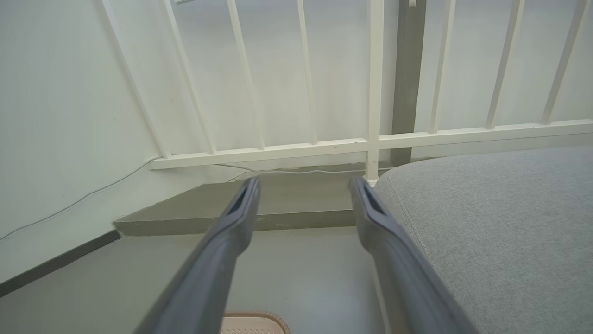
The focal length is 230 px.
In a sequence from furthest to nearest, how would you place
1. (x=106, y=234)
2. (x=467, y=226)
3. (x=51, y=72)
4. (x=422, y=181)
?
(x=106, y=234) > (x=51, y=72) > (x=422, y=181) > (x=467, y=226)

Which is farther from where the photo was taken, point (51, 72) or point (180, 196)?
point (180, 196)

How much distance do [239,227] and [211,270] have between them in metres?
0.020

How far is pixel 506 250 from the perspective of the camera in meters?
0.246

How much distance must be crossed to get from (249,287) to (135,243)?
537mm

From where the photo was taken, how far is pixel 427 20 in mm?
772

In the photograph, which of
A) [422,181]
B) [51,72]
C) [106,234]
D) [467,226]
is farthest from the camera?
[106,234]

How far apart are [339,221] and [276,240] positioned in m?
0.226

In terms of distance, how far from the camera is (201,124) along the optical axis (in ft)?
2.639

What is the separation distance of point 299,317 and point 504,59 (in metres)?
0.926

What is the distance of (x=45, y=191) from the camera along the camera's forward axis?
0.710 metres

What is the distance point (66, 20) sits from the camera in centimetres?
63.9

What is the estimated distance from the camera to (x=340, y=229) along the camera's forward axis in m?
0.783

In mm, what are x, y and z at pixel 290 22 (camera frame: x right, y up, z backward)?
(-20, 534, -839)

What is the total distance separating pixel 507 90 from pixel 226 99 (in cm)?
102.6

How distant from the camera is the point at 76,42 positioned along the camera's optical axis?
26.16 inches

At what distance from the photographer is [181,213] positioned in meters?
0.873

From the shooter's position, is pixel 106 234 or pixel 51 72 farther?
pixel 106 234

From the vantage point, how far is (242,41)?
2.210ft

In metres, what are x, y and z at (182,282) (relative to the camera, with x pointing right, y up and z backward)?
(-0.030, -0.031, -0.060)

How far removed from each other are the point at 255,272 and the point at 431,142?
710 mm

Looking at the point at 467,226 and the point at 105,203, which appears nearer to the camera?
the point at 467,226

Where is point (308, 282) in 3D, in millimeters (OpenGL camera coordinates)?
(35, -322, -622)
